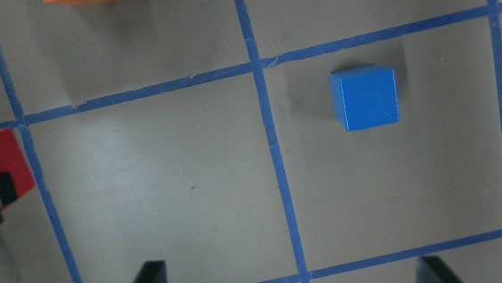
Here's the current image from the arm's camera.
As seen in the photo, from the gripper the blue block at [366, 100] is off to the right.
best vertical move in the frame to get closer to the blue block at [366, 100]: up
